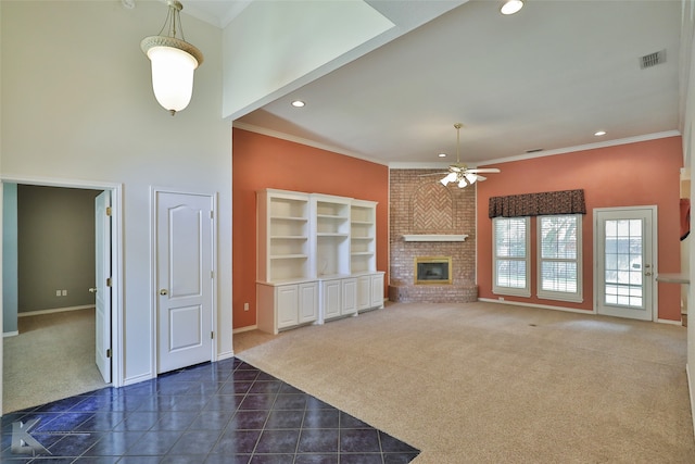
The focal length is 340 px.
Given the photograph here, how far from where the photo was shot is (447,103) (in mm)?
4441

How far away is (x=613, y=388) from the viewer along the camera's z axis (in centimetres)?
331

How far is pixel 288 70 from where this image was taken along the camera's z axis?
3166 mm

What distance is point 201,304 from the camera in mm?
3994

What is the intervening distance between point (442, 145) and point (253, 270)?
4.15m

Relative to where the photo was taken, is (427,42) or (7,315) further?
(7,315)

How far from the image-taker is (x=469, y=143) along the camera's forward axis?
6.33 meters

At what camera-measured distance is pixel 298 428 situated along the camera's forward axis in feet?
8.83

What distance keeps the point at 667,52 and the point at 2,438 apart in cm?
658

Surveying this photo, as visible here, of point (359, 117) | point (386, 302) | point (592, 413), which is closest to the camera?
point (592, 413)

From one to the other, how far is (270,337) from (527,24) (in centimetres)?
478

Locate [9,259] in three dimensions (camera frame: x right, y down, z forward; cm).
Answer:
(-507, 41, 503)

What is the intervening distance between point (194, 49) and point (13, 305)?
5364 millimetres

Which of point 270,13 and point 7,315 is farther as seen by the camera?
point 7,315

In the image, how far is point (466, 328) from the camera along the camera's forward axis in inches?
215

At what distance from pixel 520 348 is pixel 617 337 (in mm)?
1703

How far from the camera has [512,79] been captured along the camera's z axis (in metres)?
3.76

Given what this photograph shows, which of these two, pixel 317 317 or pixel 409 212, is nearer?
pixel 317 317

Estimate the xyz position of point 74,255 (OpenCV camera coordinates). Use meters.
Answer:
(-5.75, 0.50, 7.06)

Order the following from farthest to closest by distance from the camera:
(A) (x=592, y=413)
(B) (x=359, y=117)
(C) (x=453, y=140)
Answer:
(C) (x=453, y=140) → (B) (x=359, y=117) → (A) (x=592, y=413)

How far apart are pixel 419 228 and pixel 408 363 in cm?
445

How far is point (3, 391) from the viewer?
323cm

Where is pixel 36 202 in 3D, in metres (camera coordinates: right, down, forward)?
(-6.12, -0.58, 6.60)
